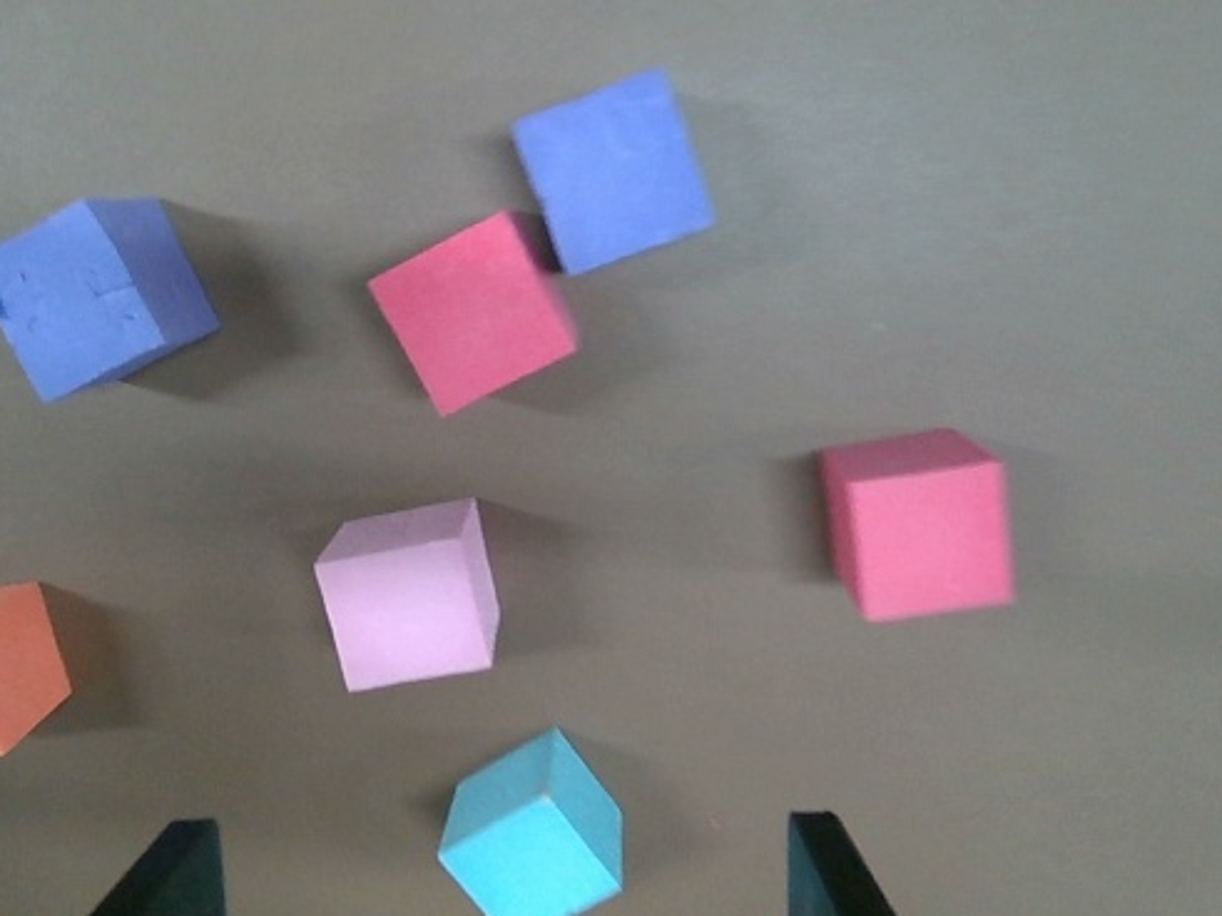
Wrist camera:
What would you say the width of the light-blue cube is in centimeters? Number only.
8.2
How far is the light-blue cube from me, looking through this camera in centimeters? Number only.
42.9
